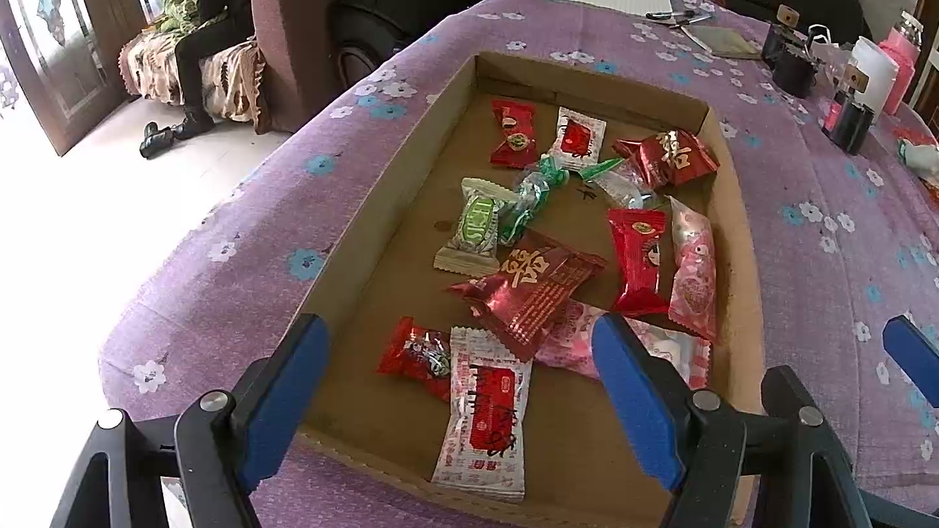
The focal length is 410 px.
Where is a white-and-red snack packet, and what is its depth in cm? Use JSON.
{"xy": [480, 457], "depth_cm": 14.2}
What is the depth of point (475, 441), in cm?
14.5
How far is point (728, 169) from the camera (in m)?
0.23
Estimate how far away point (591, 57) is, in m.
0.39
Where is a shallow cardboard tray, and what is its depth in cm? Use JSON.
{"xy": [382, 425], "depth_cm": 15.9}
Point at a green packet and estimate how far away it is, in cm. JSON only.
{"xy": [470, 253], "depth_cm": 21.3}
